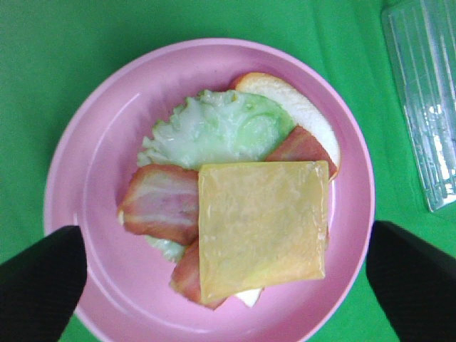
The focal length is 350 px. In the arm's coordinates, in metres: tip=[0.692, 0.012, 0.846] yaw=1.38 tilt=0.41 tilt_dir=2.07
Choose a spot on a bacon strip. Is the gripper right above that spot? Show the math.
Bacon strip: at (184, 283)
Going straight down, the gripper lands at: (175, 192)
Gap right in the image ≈ 0.005 m
Gap up in the image ≈ -0.053 m
Image right, in the arm's axes = (cos(yaw), sin(yaw)) = (cos(1.38), sin(1.38)) = (0.190, 0.982)
Image up, in the arm's axes = (-sin(yaw), cos(yaw)) = (-0.982, 0.190)
Move = gap right · image right + gap up · image up = 0.005 · (0.190, 0.982) + (-0.053) · (-0.982, 0.190) = (0.053, -0.005) m
Target = tip + move = (0.692, 0.012) + (0.053, -0.005) = (0.745, 0.007) m
Distance to move = √(0.053² + (-0.005)²) = 0.053 m
Lined up (within 0.02 m)? 0.053 ≥ 0.02, so no
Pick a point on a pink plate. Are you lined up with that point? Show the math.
Pink plate: at (129, 303)
Going straight down, the gripper lands at: (175, 192)
Gap right in the image ≈ -0.024 m
Gap up in the image ≈ -0.074 m
Image right, in the arm's axes = (cos(yaw), sin(yaw)) = (cos(1.38), sin(1.38)) = (0.190, 0.982)
Image up, in the arm's axes = (-sin(yaw), cos(yaw)) = (-0.982, 0.190)
Move = gap right · image right + gap up · image up = -0.024 · (0.190, 0.982) + (-0.074) · (-0.982, 0.190) = (0.068, -0.038) m
Target = tip + move = (0.692, 0.012) + (0.068, -0.038) = (0.760, -0.026) m
Distance to move = √(0.068² + (-0.038)²) = 0.078 m
Lined up (within 0.02 m)? 0.078 ≥ 0.02, so no
